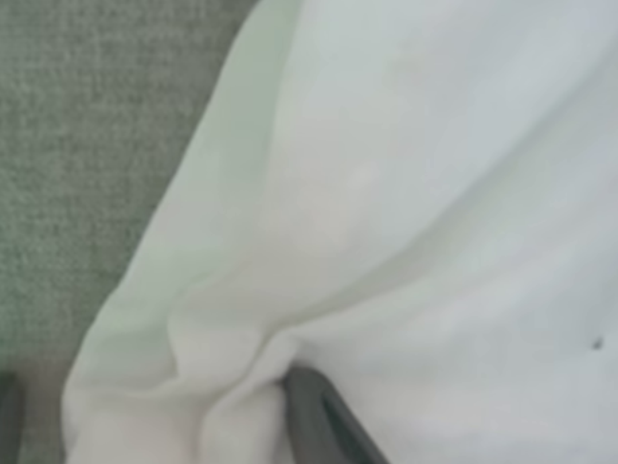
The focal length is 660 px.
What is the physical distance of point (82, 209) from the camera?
9.6cm

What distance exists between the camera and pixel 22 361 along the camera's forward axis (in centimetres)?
9.6

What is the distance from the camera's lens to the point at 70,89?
9.3 cm

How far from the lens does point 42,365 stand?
97 mm

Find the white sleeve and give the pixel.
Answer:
(516, 152)

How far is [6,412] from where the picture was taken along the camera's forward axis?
0.288 ft

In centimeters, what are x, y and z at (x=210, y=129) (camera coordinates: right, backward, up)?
(-1.4, -9.2, 1.4)

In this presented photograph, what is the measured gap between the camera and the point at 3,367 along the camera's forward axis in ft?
0.312

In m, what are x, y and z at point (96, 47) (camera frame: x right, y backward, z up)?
(-0.031, -0.093, 0.027)

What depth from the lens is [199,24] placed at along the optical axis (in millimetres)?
96

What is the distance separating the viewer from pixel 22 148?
0.305 ft
